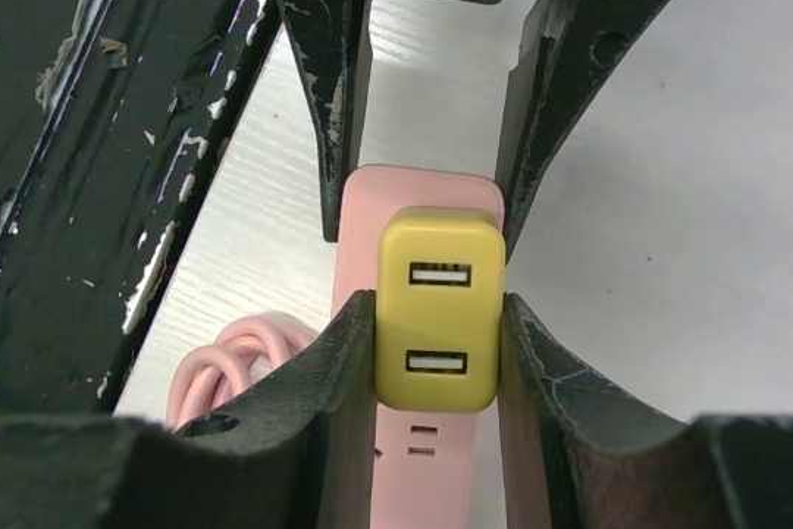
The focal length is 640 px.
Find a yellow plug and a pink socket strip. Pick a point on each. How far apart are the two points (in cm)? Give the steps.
Yellow plug: at (441, 244), depth ≈ 12.7 cm
Pink socket strip: at (423, 441), depth ≈ 16.6 cm
Offset in the image plane ≈ 5.2 cm
Depth offset = 16.6 − 12.7 = 3.9 cm
Total distance = √(offset in the image plane² + depth offset²) = √(5.2² + 3.9²) = 6.5 cm
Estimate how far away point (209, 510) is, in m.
0.048
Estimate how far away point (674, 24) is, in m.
0.257
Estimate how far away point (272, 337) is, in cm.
23.0
